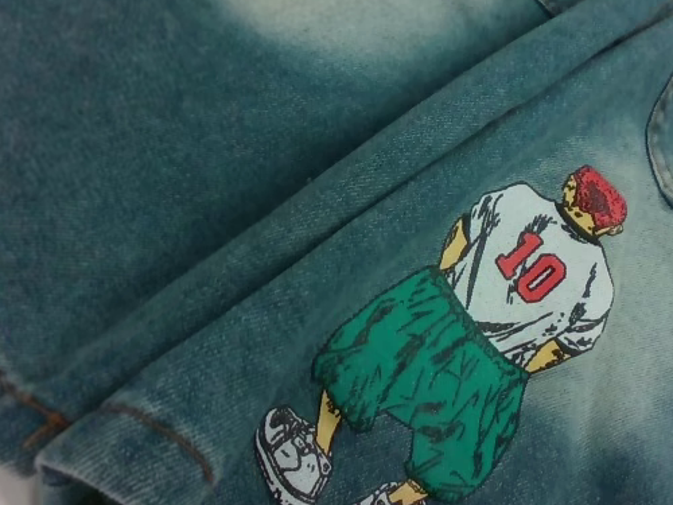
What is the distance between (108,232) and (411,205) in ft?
0.25

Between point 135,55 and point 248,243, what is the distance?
0.07 metres

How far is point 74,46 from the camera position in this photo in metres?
0.22

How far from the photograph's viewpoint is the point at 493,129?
9.19 inches

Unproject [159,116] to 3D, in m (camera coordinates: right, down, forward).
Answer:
(-0.048, -0.037, 0.224)

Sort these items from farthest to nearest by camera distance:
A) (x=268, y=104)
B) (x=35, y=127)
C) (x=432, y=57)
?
(x=432, y=57), (x=268, y=104), (x=35, y=127)

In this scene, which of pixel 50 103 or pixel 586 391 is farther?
pixel 586 391

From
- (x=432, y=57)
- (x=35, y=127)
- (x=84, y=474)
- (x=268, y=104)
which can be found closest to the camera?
(x=84, y=474)

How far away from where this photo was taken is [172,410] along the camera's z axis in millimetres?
159

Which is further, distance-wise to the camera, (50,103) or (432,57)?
(432,57)

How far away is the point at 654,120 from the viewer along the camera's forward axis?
1.013ft

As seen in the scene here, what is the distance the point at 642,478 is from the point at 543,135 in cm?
10.7

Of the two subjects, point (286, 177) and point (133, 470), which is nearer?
point (133, 470)

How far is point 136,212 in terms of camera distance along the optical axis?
20.8 centimetres

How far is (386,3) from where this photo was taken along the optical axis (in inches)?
11.19

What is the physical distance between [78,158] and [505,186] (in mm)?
126

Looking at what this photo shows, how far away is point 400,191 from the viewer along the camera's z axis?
0.21 metres

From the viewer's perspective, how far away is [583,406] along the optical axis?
0.24m

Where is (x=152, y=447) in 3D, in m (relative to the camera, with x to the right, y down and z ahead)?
(-0.034, 0.037, 0.154)

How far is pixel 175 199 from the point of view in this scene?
0.21 m

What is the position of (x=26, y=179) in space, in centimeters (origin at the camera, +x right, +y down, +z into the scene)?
(-7.4, -1.7, 20.0)

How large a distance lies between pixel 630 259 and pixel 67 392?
19.1 cm

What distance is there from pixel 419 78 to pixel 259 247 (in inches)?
4.38
